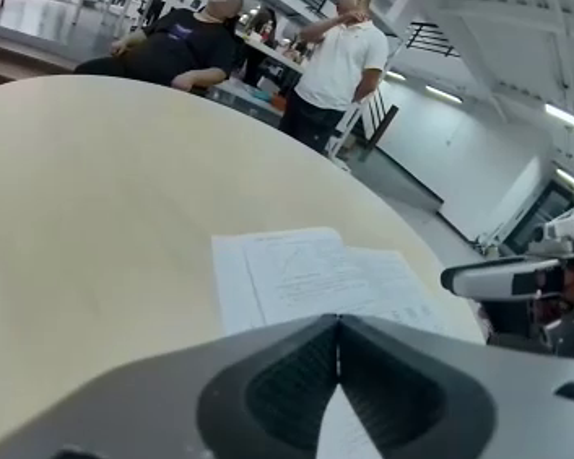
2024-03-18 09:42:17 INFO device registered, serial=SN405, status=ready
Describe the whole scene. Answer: A gripper reaches over a pale, curved-edge table with some white papers on it. Two people are in the background, one in a dark shirt and one in a white shirt, near cluttered shelves. The room has white walls and bright ceiling lights.
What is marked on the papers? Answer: They have faint dark lines of text or writing on them.
How much distance separates the camera from the point at x=287, y=181, in metres? Answer: I'd say 0.520 meters.
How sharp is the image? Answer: It is rather soft and blurry, with little fine detail visible.
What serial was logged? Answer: SN405
For the point seen at x=311, y=274 and the point at x=475, y=253, whose distance to the camera is larger? Answer: The point at x=475, y=253 is more distant.
